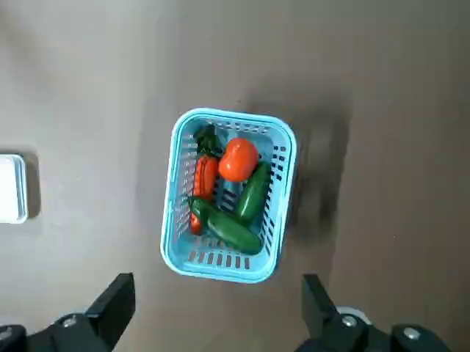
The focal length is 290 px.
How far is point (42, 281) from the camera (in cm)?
64.3
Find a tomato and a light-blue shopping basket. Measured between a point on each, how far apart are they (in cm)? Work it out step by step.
Tomato: at (239, 160), depth: about 52.6 cm
Light-blue shopping basket: at (219, 269), depth: about 47.7 cm
Gap in the image plane: about 19.0 cm
Depth gap = 52.6 - 47.7 = 4.9 cm
Distance = sqrt(gap in the image plane^2 + depth gap^2) = sqrt(19.0^2 + 4.9^2) = 19.6 cm
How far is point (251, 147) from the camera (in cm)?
54.1
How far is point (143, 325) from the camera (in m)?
0.65
